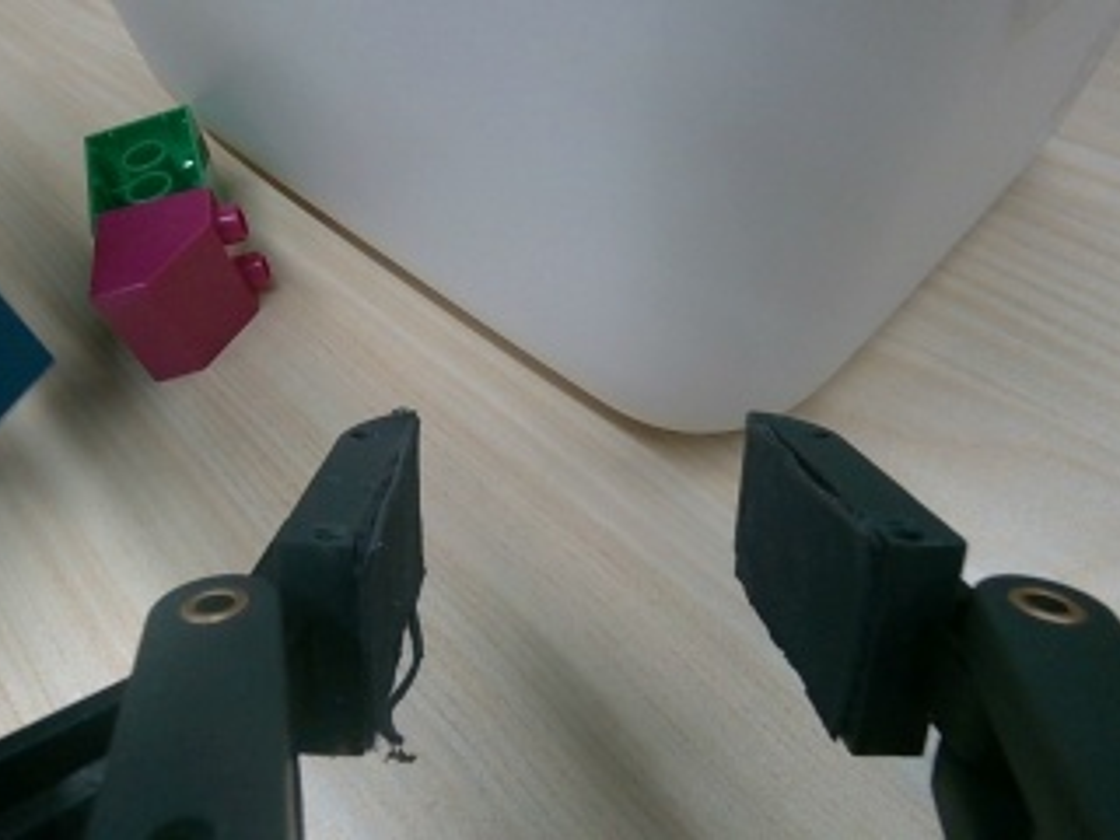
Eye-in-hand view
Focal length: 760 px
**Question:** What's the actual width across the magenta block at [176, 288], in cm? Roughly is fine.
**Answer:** Something like 4 cm.

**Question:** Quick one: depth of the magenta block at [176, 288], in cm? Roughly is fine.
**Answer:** Roughly 18 cm from the viewpoint.

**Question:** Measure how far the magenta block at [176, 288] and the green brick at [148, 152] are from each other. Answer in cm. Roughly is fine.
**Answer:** It's about 7 cm.

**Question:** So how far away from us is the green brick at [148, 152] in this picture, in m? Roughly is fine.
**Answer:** 0.22 m, roughly.

